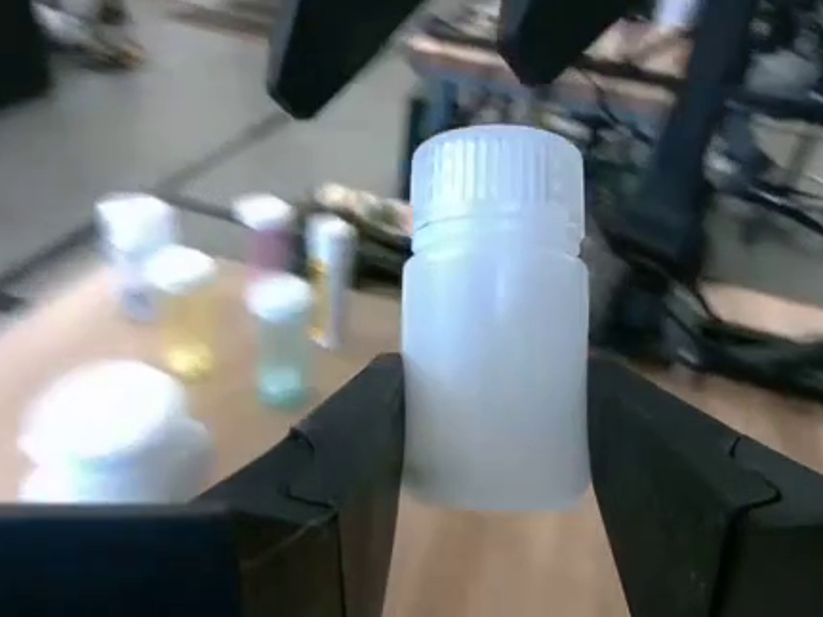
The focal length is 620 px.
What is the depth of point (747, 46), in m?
0.550
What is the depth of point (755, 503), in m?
0.059
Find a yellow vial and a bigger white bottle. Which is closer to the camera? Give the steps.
Yellow vial: pixel (180, 273), depth ≈ 28.3 cm
Bigger white bottle: pixel (496, 273), depth ≈ 9.7 cm
Depths: 9.7 < 28.3
Closer to the camera: bigger white bottle
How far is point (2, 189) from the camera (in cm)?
232.2
